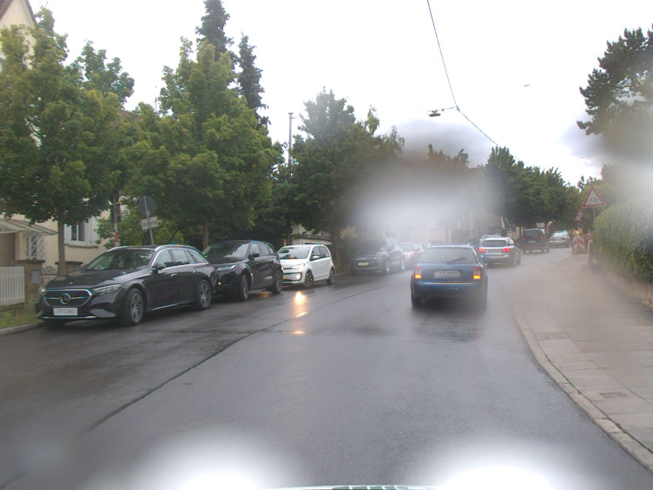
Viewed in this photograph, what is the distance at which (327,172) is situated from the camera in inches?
1246

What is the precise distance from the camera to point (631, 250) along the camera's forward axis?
13.0 meters

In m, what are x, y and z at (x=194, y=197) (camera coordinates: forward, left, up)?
(21.42, 4.25, 1.47)

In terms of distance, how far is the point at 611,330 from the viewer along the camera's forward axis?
33.5ft

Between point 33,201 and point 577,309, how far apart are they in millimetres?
11976

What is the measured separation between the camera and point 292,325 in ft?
38.6

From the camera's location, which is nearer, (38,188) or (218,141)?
(38,188)

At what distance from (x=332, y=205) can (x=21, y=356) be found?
880 inches

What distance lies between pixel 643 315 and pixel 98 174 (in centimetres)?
1175

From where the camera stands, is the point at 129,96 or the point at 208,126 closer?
the point at 129,96

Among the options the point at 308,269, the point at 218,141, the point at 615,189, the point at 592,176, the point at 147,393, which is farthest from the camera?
the point at 592,176

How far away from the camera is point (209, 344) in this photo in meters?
9.92

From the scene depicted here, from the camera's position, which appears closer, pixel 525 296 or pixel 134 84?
pixel 525 296

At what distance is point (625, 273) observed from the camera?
1440 centimetres

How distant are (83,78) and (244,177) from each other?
24.6 ft

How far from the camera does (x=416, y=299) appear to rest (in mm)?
14466

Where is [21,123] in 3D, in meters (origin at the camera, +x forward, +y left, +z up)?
(16.77, 7.63, 2.90)

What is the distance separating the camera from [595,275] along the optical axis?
2079cm

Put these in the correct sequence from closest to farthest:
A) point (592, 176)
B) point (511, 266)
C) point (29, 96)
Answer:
point (29, 96) < point (592, 176) < point (511, 266)

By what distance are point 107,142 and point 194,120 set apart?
6061mm

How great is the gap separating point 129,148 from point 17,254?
330 inches

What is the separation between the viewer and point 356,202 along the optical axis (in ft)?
108

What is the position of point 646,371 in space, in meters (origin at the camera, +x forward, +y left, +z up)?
(7.46, -3.68, -1.39)
